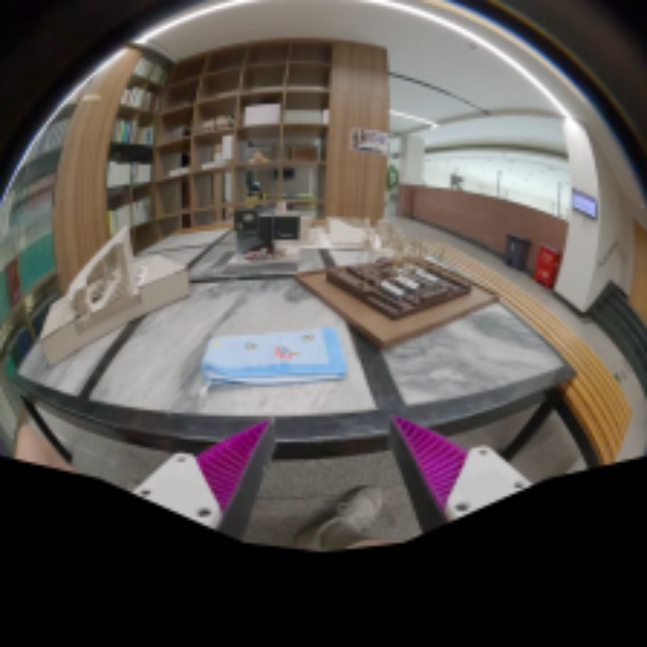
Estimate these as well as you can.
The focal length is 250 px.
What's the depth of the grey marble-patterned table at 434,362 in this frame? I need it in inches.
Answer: I'd estimate 18.2 inches.
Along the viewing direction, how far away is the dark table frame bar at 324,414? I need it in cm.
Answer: Approximately 35.5 centimetres.
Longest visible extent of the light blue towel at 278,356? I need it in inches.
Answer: Looks like 9.9 inches.
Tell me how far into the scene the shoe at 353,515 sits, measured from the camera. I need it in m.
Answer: It's 0.492 metres away.
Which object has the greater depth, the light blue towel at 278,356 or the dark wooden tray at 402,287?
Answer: That's the dark wooden tray.
